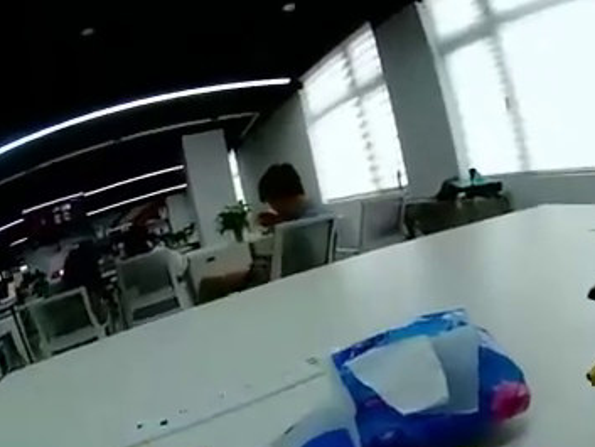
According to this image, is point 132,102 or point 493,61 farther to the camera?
point 132,102

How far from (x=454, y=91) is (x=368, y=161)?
1382 mm

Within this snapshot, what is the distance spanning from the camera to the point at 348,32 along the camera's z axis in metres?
3.679

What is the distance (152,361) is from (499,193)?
250.1cm

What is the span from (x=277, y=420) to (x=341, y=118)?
4141mm

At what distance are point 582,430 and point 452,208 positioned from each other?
91.57 inches

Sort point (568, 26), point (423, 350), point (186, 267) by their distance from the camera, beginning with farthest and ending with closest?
point (186, 267), point (568, 26), point (423, 350)

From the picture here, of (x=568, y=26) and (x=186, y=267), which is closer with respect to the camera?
(x=568, y=26)

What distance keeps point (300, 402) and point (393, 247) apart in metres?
0.899

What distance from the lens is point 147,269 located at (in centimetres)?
261.6

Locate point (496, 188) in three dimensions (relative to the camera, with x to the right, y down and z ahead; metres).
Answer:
(1.328, -0.289, 2.146)

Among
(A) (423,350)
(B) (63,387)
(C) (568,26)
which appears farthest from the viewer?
(C) (568,26)

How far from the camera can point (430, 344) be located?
0.746ft

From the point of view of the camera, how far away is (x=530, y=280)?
1.722ft

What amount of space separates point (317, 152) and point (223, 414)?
4.594 m

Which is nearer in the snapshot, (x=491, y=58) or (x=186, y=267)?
(x=491, y=58)

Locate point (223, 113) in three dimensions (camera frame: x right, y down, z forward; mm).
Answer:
(-1144, -1680, 5165)

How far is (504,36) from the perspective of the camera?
2.005 meters

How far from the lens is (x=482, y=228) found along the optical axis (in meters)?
1.192

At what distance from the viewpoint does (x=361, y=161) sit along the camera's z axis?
392.9 cm

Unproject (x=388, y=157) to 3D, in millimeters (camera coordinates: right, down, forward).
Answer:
(902, -688, 3508)

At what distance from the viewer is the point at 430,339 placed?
0.232 m

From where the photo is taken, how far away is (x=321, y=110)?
4.543m
